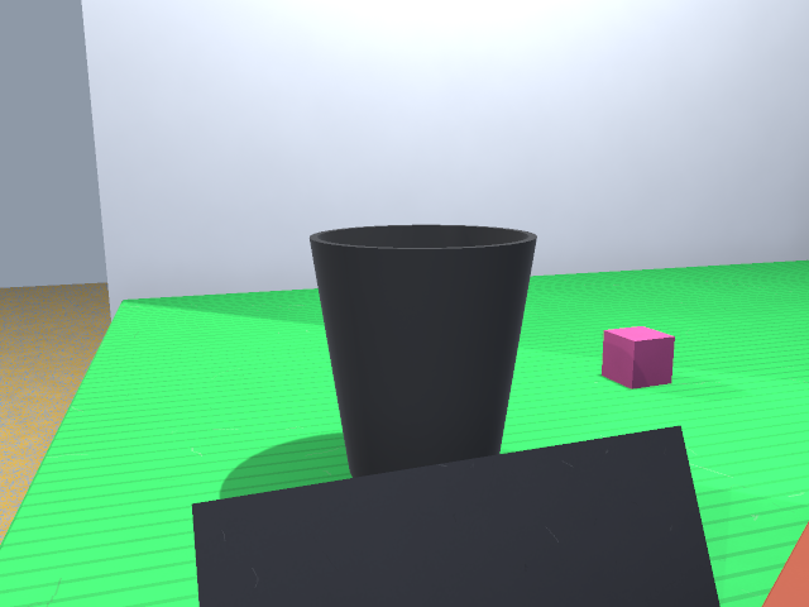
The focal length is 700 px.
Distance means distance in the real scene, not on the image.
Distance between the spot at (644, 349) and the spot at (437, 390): 18 cm
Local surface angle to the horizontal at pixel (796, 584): 0 deg
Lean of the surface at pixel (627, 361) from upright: 1 deg
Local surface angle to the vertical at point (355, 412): 8 deg
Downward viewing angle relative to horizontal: 12 deg
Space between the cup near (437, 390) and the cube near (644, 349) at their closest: 11 cm
